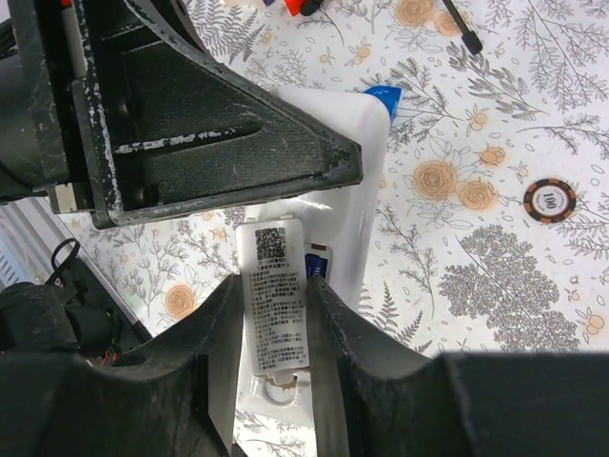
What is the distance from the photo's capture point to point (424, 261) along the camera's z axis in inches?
15.68

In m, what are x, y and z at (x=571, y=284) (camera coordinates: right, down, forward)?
(0.227, 0.048, 0.364)

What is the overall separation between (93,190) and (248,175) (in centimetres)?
5.1

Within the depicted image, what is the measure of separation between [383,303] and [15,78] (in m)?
0.342

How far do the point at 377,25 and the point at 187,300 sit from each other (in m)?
0.364

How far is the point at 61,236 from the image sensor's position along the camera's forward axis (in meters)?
0.525

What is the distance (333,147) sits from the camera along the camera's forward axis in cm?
13.4

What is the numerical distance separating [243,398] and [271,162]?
3.71 inches

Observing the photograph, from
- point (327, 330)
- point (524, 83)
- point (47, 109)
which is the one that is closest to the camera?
point (327, 330)

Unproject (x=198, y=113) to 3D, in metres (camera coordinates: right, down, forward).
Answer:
(-0.036, -0.039, 0.138)

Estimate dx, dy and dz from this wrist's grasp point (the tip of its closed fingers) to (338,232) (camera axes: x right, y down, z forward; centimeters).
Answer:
(2.3, -1.8, 0.2)

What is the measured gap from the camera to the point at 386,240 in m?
0.410

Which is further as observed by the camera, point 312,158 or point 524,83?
point 524,83

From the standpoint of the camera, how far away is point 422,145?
41.2 centimetres

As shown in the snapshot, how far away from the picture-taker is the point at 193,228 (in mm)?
471

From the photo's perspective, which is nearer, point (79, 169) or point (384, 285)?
point (79, 169)

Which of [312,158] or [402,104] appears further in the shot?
[402,104]

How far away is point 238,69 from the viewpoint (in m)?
0.481

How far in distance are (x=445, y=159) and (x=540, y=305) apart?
6.07 inches

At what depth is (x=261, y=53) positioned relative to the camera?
0.475m

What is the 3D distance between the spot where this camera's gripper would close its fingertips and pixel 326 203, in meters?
0.035

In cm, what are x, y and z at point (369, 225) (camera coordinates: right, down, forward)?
(2.5, -0.1, 16.0)

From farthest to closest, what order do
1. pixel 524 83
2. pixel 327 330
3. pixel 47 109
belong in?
pixel 524 83 > pixel 47 109 > pixel 327 330

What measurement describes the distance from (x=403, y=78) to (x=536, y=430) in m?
0.437

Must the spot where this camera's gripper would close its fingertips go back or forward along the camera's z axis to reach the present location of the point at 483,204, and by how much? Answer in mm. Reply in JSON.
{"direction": "forward", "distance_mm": 242}

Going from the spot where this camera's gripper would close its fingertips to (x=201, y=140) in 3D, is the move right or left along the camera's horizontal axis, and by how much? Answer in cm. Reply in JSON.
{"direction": "left", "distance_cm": 2.3}

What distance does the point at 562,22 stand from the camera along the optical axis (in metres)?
0.392
